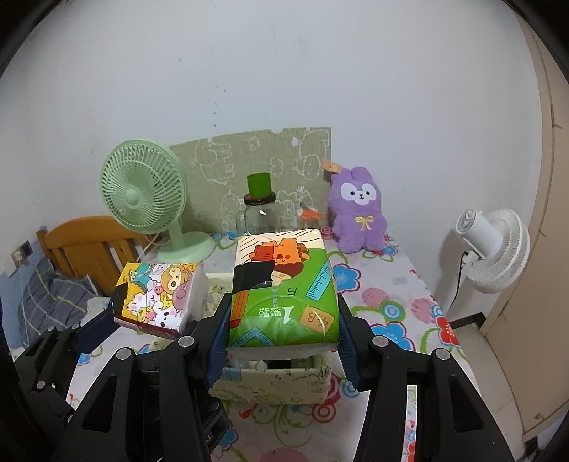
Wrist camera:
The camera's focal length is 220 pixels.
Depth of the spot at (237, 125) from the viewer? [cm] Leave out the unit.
49.8

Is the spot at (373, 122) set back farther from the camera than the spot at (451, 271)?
Nope

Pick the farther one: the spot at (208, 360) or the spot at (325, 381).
spot at (325, 381)

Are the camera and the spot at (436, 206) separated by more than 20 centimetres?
Yep

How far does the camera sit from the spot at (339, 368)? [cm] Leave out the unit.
25.3

